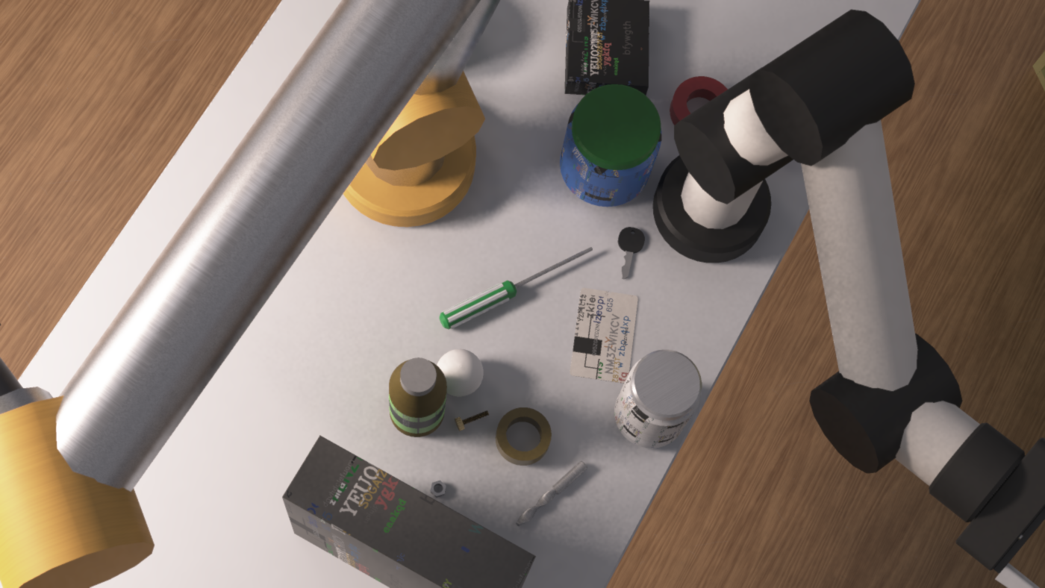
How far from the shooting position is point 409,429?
1.456 m

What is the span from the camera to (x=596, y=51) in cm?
158.6

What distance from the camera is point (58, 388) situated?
1.472 meters

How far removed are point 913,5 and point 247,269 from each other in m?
0.847

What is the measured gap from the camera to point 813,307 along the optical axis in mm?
2541

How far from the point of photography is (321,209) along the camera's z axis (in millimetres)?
1119

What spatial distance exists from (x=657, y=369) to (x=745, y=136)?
216 mm

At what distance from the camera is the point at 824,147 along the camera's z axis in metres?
1.194

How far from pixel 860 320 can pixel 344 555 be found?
477mm

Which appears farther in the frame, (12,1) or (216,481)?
(12,1)

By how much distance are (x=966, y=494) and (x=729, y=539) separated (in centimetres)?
115.5

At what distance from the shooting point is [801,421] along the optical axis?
8.138 ft

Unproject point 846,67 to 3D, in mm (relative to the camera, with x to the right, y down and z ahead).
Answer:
(233, -163, 1188)

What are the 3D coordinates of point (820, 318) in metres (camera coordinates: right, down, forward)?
(0.459, 0.038, 2.536)

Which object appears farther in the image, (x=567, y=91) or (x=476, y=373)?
(x=567, y=91)

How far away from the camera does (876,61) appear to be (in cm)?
119.3

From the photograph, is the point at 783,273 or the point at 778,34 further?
the point at 783,273
